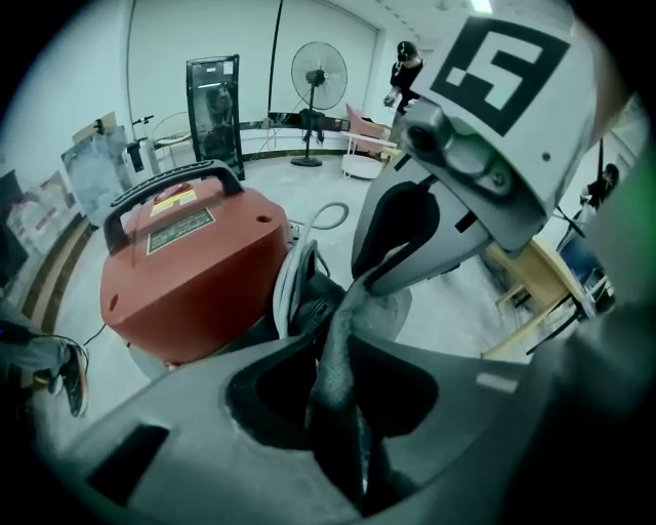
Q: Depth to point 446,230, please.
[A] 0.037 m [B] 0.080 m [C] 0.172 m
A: [B] 0.080 m
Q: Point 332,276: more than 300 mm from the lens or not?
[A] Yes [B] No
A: [A] Yes
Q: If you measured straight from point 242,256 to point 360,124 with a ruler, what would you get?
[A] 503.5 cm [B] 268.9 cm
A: [B] 268.9 cm
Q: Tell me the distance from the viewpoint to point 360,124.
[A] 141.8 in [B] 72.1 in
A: [B] 72.1 in
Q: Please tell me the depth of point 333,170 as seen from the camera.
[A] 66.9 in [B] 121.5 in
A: [A] 66.9 in
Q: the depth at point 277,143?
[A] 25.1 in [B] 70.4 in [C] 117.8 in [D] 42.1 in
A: [B] 70.4 in
